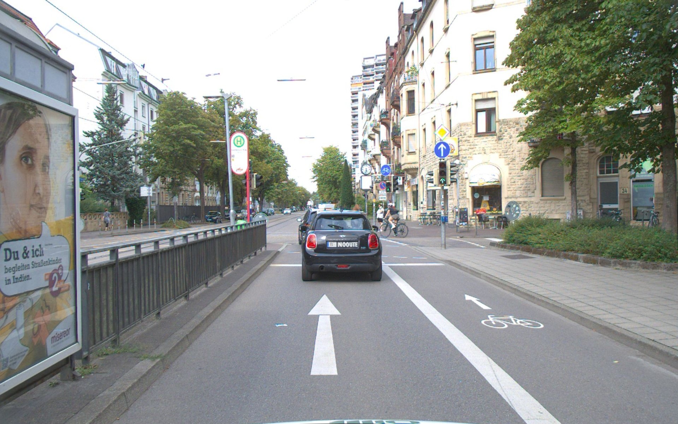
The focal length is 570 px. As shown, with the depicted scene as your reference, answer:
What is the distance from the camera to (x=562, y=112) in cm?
2738

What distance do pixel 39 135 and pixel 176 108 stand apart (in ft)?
184

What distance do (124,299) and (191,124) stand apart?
50181 mm

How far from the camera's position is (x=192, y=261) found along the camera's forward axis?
28.5 ft

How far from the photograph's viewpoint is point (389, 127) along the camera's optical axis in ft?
227

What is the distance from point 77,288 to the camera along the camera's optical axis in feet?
14.8

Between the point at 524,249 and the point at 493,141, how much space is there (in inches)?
646

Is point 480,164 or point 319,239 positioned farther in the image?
point 480,164

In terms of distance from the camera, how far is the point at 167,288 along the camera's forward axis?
23.9ft

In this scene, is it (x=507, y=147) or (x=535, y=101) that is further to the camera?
(x=507, y=147)

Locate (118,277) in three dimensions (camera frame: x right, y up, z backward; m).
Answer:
(-2.24, -0.65, -5.65)

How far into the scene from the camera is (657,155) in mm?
14958

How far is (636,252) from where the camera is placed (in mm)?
11948

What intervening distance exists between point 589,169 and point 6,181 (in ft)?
99.6

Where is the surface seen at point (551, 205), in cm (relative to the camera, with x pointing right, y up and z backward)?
(1125, 14, -3096)

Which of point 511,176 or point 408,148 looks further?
point 408,148

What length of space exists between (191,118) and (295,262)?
43382mm

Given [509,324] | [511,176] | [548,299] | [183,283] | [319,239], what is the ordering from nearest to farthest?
[509,324] < [183,283] < [548,299] < [319,239] < [511,176]

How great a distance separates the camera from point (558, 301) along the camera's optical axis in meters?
8.73

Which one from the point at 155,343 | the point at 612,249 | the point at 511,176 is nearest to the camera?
the point at 155,343

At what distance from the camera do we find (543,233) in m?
17.0

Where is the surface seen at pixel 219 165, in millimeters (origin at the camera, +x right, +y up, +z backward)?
(-16157, 5344, -73552)

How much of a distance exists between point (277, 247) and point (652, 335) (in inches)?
615
